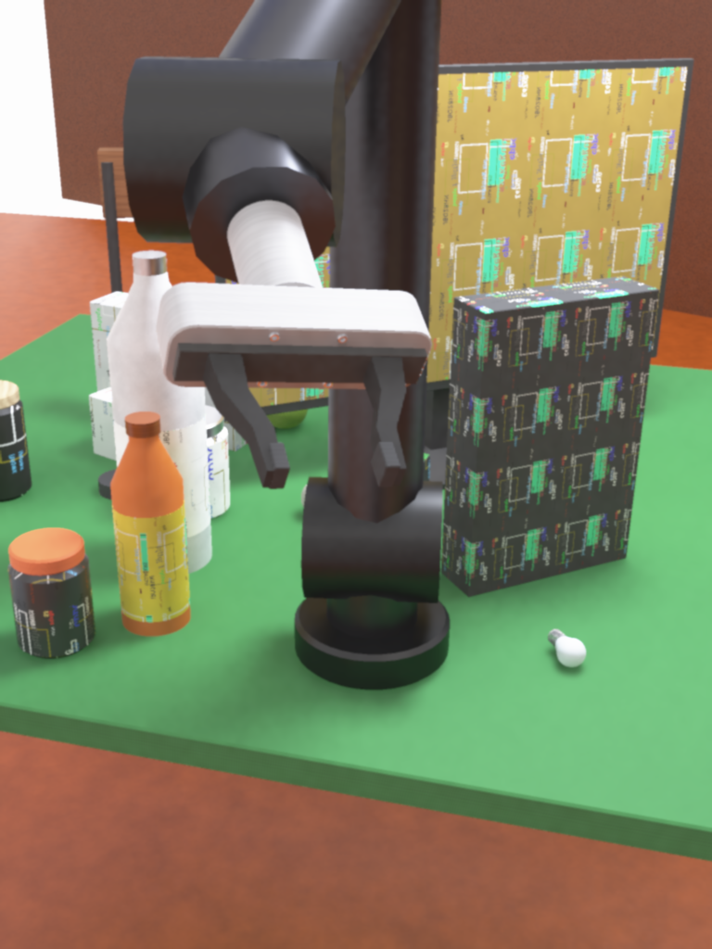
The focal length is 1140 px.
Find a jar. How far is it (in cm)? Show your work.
Position in the image: (51, 593)
Edges: (43, 529), (59, 657)
Apparent size = sqrt((59 - 43)**2 + (657 - 529)**2) = 129 px
Actual size ~ 11.1 cm
Depth = focal length * actual size / apparent size = 1140 * 11.1 / 129 = 98.1 cm
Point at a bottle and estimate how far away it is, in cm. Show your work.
Position in the image: (150, 532)
Edges: (141, 411), (159, 635)
Apparent size = sqrt((159 - 141)**2 + (635 - 411)**2) = 225 px
Actual size ~ 20.4 cm
Depth = focal length * actual size / apparent size = 1140 * 20.4 / 225 = 103.4 cm
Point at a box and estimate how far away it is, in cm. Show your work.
Position in the image: (544, 429)
Edges: (542, 578), (556, 285)
Apparent size = sqrt((556 - 542)**2 + (578 - 285)**2) = 293 px
Actual size ~ 28.8 cm
Depth = focal length * actual size / apparent size = 1140 * 28.8 / 293 = 112.1 cm
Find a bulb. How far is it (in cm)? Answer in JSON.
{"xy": [567, 649], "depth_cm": 97.5}
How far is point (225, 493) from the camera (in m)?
1.240
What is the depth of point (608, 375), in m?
1.065
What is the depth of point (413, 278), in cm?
85.9
